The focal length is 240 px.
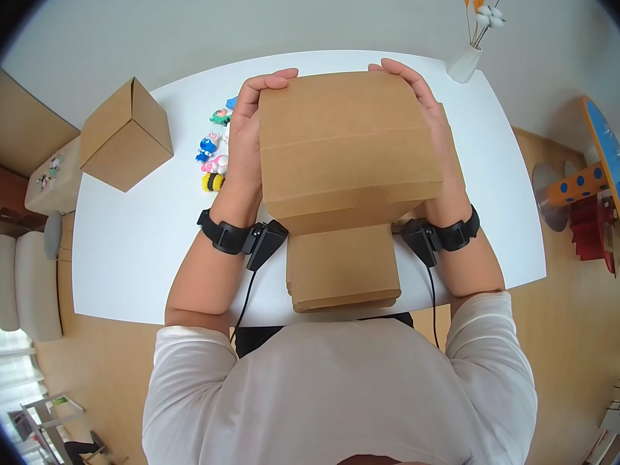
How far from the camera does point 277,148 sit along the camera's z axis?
0.19 m

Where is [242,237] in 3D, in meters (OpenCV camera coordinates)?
(-0.082, 0.005, 0.281)

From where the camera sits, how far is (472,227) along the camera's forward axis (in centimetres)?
24.6

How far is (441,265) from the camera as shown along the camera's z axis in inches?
12.13

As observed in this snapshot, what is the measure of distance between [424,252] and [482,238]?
0.09 m

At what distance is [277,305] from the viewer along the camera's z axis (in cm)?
38.4

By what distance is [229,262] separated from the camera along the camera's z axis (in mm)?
279

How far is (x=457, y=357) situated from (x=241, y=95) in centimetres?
37.9

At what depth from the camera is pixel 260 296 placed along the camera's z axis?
1.240ft

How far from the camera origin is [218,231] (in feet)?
0.86

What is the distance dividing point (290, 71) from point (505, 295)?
39.6cm

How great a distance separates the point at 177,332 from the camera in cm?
23.8

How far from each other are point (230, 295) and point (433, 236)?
0.28 m

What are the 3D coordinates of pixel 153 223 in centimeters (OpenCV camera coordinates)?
(-33.2, -2.3, 42.6)

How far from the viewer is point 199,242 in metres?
0.27

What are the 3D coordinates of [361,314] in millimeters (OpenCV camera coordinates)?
(77, 123, 341)
